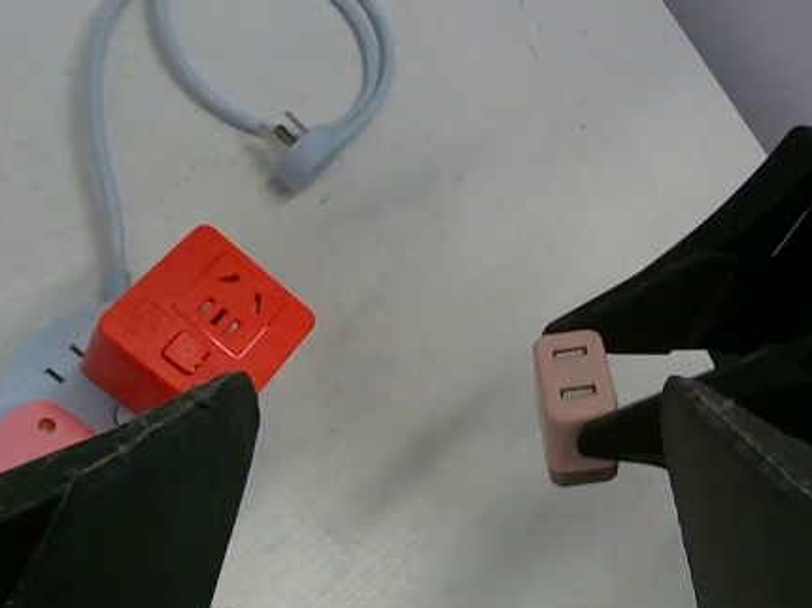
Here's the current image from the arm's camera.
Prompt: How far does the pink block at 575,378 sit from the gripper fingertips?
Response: 118 millimeters

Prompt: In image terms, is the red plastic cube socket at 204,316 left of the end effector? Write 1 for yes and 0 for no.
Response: 1

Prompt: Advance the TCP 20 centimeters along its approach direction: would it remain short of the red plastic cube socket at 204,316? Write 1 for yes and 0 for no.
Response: 0

